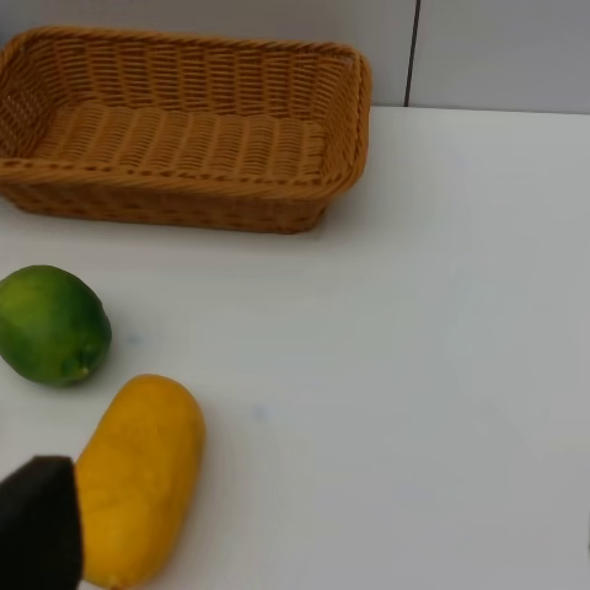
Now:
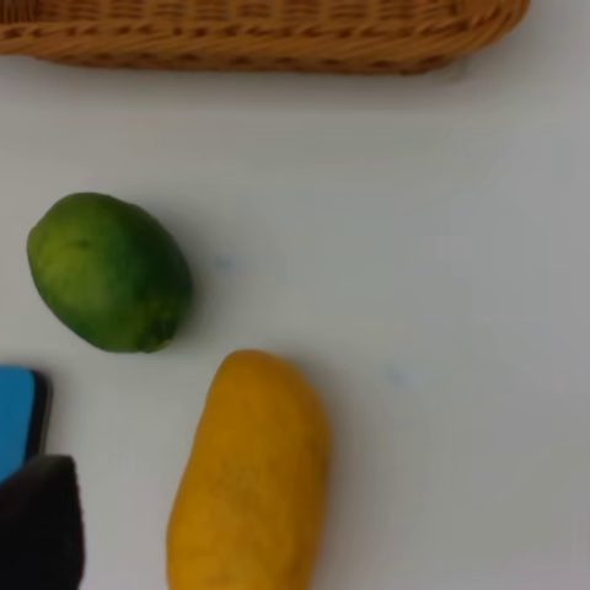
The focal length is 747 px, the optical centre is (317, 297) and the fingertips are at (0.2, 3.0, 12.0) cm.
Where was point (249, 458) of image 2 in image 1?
[143, 424]
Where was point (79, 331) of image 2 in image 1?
[14, 361]
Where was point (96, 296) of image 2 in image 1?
[41, 321]
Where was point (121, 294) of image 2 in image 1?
[60, 321]
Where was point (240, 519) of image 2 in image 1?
[130, 462]
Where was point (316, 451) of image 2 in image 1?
[196, 430]
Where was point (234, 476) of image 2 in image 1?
[129, 434]
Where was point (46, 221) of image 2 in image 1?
[9, 277]
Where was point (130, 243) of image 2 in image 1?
[73, 289]
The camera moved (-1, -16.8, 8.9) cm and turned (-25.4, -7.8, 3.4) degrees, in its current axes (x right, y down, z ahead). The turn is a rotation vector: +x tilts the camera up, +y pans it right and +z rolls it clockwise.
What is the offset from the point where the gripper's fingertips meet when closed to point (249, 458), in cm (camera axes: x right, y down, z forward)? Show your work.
Match in image 1: (143, 424)
Lens distortion: small
Without the rotation = (143, 424) rotated by (25.4, 7.8, -3.4) degrees = (244, 94)
Shift in y = 94 - 458 = -364 px
Pixels from centre = 94 - 297 = -203 px
Depth = (focal length * move down - pixels from centre * move ahead) / shift = (747 * (-16.8) - (-203) * 8.9) / (-364) = (-12549.6 - (-1806.7)) / (-364) = -10742.9 / (-364) = 29.5 cm
Right of the camera = (x - centre x) * depth / focal length = (249 - 317) * 29.5 / 747 = -2.7 cm
Down from the camera = (y - centre y) * depth / focal length = (458 - 297) * 29.5 / 747 = 6.4 cm
Offset = (right, down, depth) - fingertips = (-2.7, 6.4, 29.5) - (0.2, 3.0, 12.0) = (-2.9, 3.4, 17.5) cm
Is that point where the fingertips would close? no
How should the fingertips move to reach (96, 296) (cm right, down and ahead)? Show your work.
Match in image 1: (41, 321)
Lens distortion: small
Without the rotation = (41, 321) rotated by (25.4, 7.8, -3.4) degrees = (127, -8)
Shift in y = -8 - 296 = -304 px
Pixels from centre = -8 - 297 = -305 px
Depth = (focal length * move down - pixels from centre * move ahead) / shift = (747 * (-16.8) - (-305) * 8.9) / (-304) = (-12549.6 - (-2714.5)) / (-304) = -9835.1 / (-304) = 32.4 cm
Right of the camera = (x - centre x) * depth / focal length = (96 - 317) * 32.4 / 747 = -9.6 cm
Down from the camera = (y - centre y) * depth / focal length = (296 - 297) * 32.4 / 747 = 0.0 cm
Offset = (right, down, depth) - fingertips = (-9.6, 0.0, 32.4) - (0.2, 3.0, 12.0) = (-9.8, -3.0, 20.4) cm
Is that point where the fingertips would close? no
